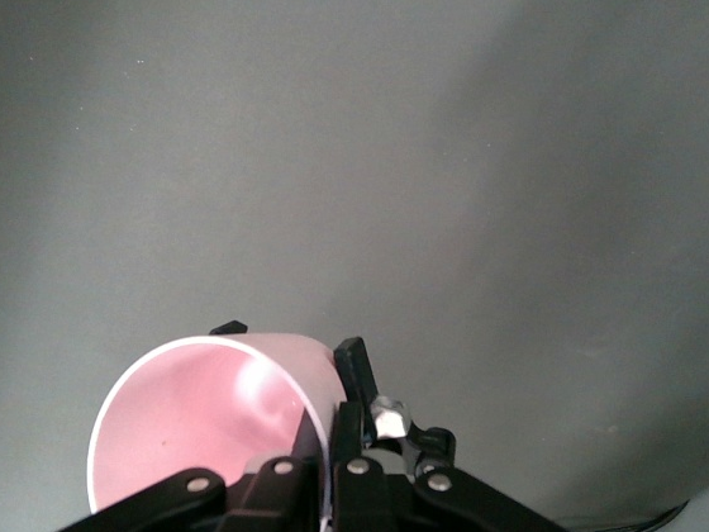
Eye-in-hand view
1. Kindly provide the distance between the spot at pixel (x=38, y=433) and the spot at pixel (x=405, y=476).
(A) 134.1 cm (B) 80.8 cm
B
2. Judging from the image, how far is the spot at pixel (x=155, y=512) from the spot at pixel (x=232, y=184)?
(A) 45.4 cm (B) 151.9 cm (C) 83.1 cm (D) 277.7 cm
A
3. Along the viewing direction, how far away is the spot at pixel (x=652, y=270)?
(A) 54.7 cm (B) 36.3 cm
A
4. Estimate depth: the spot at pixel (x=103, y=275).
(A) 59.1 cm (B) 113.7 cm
A
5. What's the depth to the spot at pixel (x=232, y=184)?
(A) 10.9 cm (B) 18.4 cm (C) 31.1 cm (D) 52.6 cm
D
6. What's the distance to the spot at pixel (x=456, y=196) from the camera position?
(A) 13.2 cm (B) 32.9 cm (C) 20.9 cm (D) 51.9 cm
D
